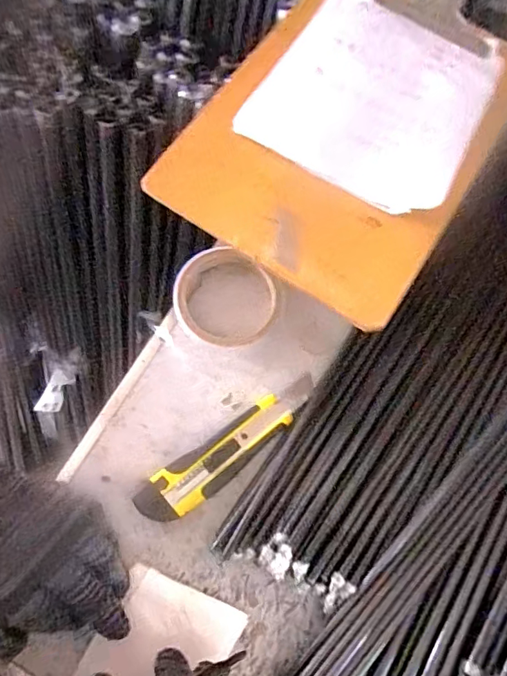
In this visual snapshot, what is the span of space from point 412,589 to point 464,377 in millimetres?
175

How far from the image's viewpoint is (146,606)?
34.5 centimetres

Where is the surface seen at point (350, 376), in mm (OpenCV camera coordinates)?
(83, 35, 414)

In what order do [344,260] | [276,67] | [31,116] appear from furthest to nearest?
[31,116] → [276,67] → [344,260]

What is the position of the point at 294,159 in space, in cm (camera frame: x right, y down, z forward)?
(3.0, -12.9, 37.1)

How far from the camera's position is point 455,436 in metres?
0.392

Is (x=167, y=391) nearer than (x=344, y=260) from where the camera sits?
No

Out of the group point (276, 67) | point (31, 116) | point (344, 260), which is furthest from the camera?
point (31, 116)

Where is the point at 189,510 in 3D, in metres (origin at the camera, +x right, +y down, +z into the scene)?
(-0.049, 0.133, 0.364)

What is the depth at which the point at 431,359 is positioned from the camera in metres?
0.413

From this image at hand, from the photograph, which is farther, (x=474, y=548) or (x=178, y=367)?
(x=178, y=367)

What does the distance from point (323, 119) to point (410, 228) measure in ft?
0.360

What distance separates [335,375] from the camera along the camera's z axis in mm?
418

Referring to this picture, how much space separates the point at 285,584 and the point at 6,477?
0.734ft

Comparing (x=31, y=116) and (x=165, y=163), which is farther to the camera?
(x=31, y=116)

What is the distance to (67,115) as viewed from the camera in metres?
0.604

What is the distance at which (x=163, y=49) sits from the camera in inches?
24.66

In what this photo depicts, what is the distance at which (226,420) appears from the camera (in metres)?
0.403

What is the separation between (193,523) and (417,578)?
0.568 feet

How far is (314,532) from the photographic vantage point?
349 millimetres

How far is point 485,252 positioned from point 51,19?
0.573 metres

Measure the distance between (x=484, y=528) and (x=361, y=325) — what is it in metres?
0.188

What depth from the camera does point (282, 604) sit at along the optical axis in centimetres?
36.2
